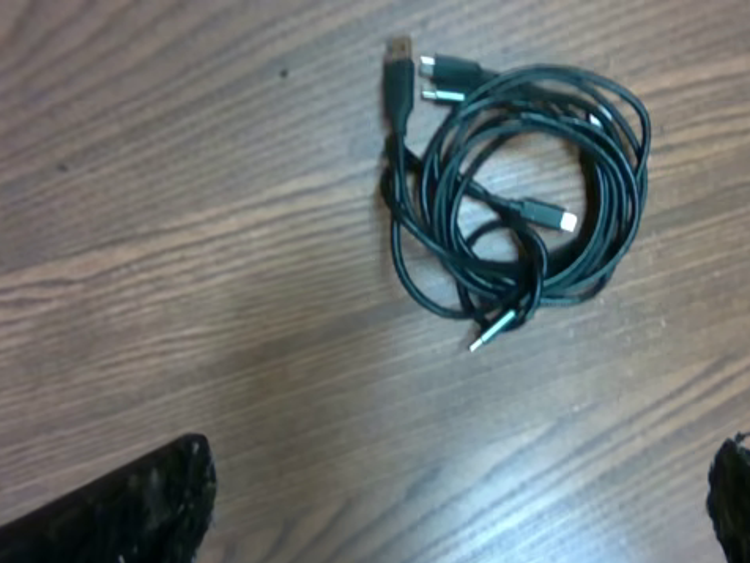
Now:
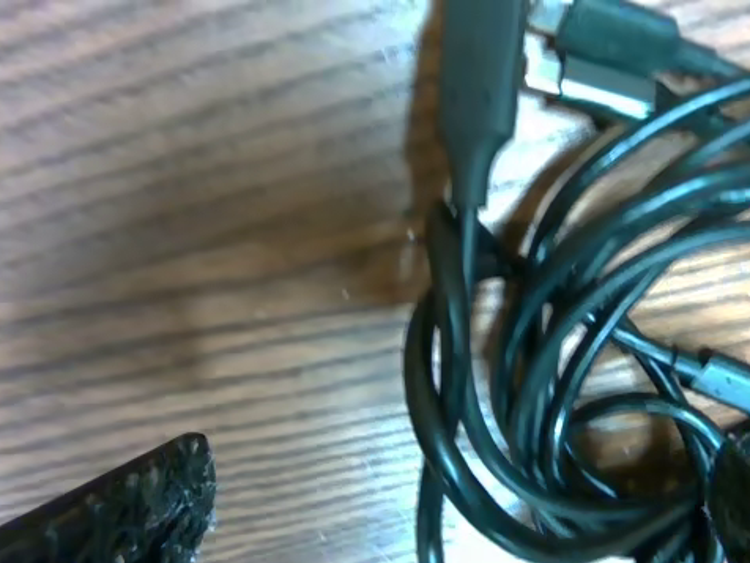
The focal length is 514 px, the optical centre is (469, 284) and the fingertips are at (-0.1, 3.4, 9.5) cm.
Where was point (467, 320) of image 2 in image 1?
[402, 171]
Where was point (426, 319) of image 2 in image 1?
[386, 176]
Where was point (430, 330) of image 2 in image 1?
[388, 180]
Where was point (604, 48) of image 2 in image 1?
[452, 78]
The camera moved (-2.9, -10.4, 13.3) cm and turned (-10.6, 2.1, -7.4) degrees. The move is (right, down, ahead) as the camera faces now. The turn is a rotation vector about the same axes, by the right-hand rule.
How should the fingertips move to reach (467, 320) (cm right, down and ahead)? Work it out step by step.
Match in image 1: (402, 171)
Lens distortion: small
With the camera's turn undone = (402, 171) rotated by (10.6, -2.1, 7.4) degrees = (401, 55)
Shift in y = 55 − 320 = -265 px
Pixels from centre = 55 − 284 = -229 px
Depth = (focal length × move down − pixels from centre × move ahead) / shift = (514 × (-10.4) − (-229) × 13.3) / (-265) = (-5345.6 − (-3045.7)) / (-265) = -2299.9 / (-265) = 8.7 cm
Right of the camera = (x − centre x) × depth / focal length = (467 − 469) × 8.7 / 514 = 0.0 cm
Down from the camera = (y − centre y) × depth / focal length = (320 − 284) × 8.7 / 514 = 0.6 cm
Offset = (right, down, depth) − fingertips = (0.0, 0.6, 8.7) − (-0.1, 3.4, 9.5) = (0.1, -2.8, -0.8) cm
Would the fingertips close on that exact spot? no
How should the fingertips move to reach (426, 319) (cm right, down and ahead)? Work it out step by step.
Match in image 1: (386, 176)
Lens distortion: small
With the camera's turn undone = (386, 176) rotated by (10.6, -2.1, 7.4) degrees = (383, 59)
Shift in y = 59 − 319 = -260 px
Pixels from centre = 59 − 284 = -225 px
Depth = (focal length × move down − pixels from centre × move ahead) / shift = (514 × (-10.4) − (-225) × 13.3) / (-260) = (-5345.6 − (-2992.5)) / (-260) = -2353.1 / (-260) = 9.1 cm
Right of the camera = (x − centre x) × depth / focal length = (426 − 469) × 9.1 / 514 = -0.8 cm
Down from the camera = (y − centre y) × depth / focal length = (319 − 284) × 9.1 / 514 = 0.6 cm
Offset = (right, down, depth) − fingertips = (-0.8, 0.6, 9.1) − (-0.1, 3.4, 9.5) = (-0.7, -2.8, -0.4) cm
Would the fingertips close on that exact spot? no
